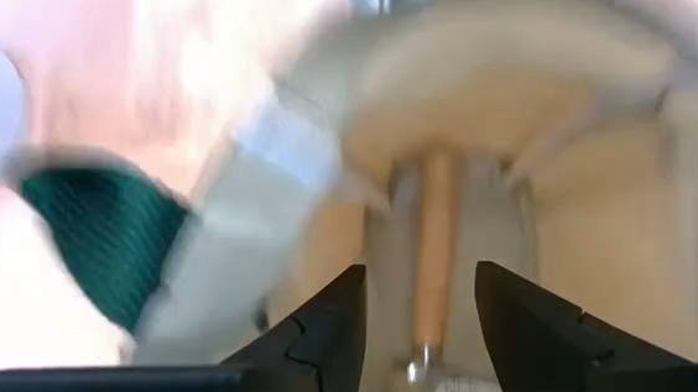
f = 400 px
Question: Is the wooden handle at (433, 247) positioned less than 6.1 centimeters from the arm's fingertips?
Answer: no

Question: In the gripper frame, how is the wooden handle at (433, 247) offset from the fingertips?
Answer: 1.6 centimeters right, 3.3 centimeters down and 8.7 centimeters forward

